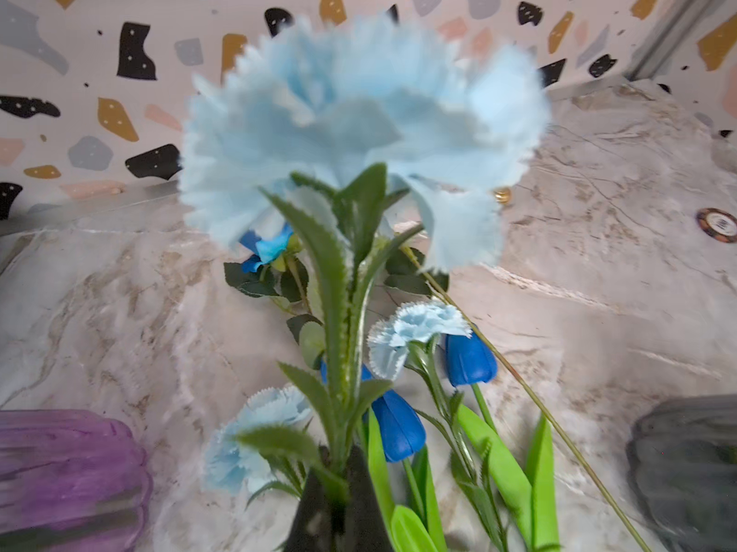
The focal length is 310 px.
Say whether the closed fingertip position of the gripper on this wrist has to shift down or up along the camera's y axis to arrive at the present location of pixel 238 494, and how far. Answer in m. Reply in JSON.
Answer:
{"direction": "down", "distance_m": 0.079}

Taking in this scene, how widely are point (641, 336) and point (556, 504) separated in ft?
0.518

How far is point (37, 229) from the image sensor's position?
26.8 centimetres

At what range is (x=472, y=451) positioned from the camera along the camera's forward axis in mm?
217

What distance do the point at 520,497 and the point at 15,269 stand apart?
432 millimetres

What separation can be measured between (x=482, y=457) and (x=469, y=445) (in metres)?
0.010

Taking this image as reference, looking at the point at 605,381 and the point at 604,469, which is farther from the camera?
the point at 605,381

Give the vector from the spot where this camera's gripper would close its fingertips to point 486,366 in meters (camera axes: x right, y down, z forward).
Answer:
(0.089, 0.006, 0.128)

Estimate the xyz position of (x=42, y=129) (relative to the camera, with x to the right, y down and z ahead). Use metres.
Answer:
(-0.277, -0.117, 0.241)

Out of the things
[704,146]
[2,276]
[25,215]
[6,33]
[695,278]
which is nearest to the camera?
[6,33]

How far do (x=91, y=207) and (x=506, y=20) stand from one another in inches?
18.85

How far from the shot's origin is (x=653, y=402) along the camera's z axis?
0.255 m

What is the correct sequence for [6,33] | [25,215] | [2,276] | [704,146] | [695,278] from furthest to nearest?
[704,146] → [695,278] → [25,215] → [2,276] → [6,33]

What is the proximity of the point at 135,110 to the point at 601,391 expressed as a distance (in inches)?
17.64

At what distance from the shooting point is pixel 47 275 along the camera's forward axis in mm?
246

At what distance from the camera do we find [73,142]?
258 millimetres

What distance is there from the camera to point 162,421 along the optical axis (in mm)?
204

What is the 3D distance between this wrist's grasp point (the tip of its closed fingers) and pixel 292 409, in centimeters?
9.7

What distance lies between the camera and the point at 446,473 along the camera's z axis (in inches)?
8.35

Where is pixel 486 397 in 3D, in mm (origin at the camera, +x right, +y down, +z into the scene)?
(88, 87, 240)

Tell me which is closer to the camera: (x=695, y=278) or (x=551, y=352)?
(x=551, y=352)

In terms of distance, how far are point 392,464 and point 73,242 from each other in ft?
1.090

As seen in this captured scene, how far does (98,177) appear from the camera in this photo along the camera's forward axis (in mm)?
288

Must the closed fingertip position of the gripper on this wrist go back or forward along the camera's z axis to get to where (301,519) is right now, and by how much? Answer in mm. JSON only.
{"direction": "back", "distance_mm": 30}

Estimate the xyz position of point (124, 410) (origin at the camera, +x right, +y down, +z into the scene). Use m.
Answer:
(-0.175, 0.090, 0.204)

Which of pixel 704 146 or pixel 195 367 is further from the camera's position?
pixel 704 146

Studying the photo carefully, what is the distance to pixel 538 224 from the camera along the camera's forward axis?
0.333 metres
